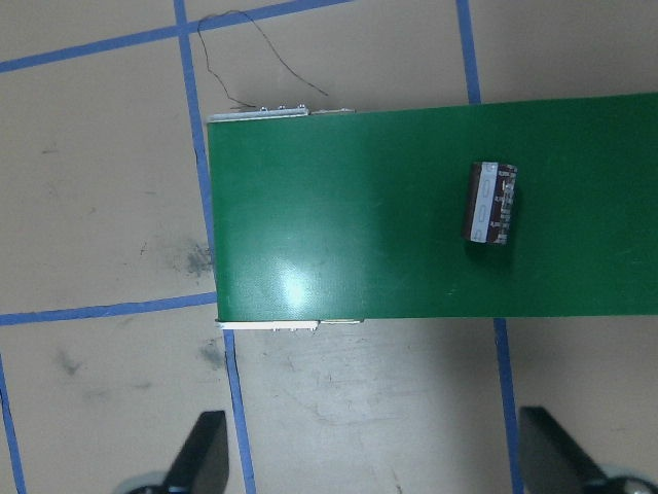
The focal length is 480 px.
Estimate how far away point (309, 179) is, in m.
0.349
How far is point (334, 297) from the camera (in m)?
0.349
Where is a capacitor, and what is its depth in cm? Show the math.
Location: (487, 216)
Edges: (484, 242), (495, 161)
Size in the image = sqrt((495 - 484)**2 + (242 - 161)**2) = 82 px
Physical size ~ 5.3 cm
Distance = focal length * physical size / size in the image = 480 * 5.3 / 82 = 31.0 cm
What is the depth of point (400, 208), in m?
0.343
